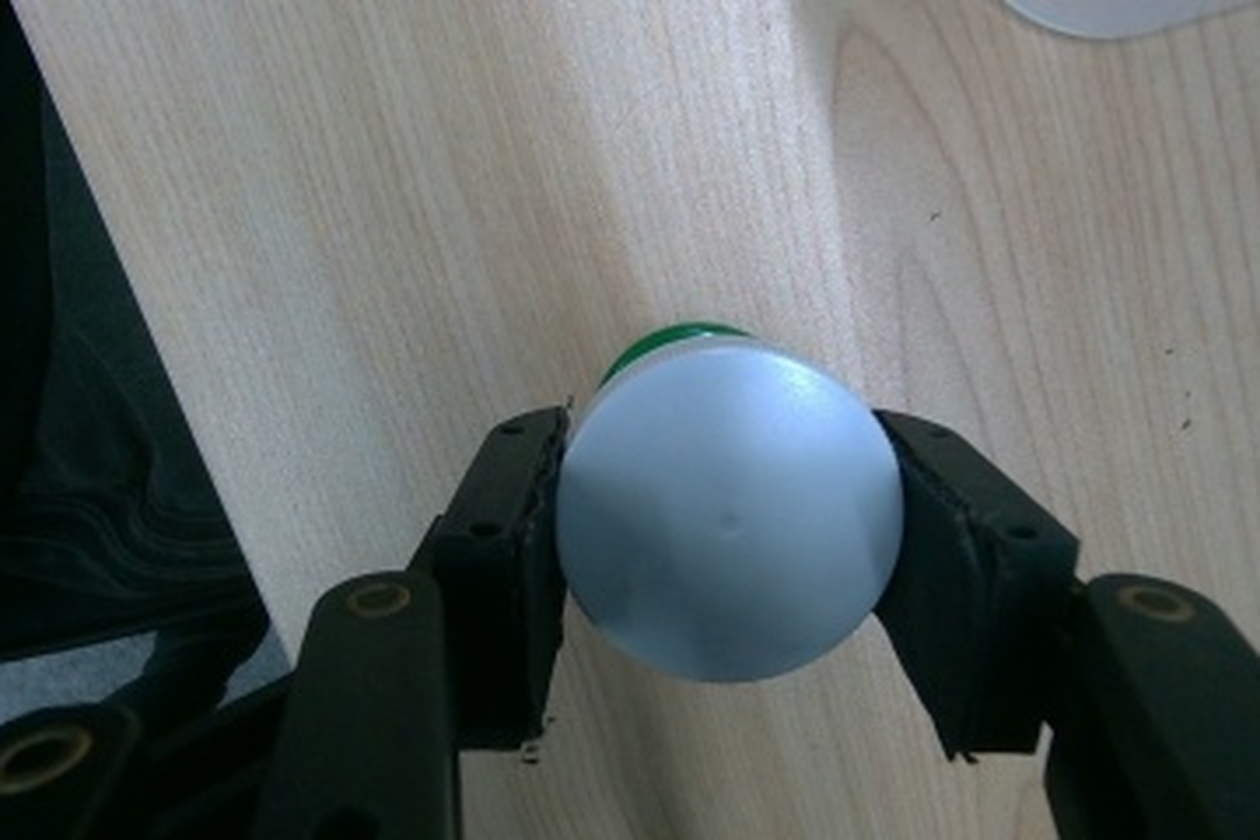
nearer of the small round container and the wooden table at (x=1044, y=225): the small round container
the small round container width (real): 0.04 meters
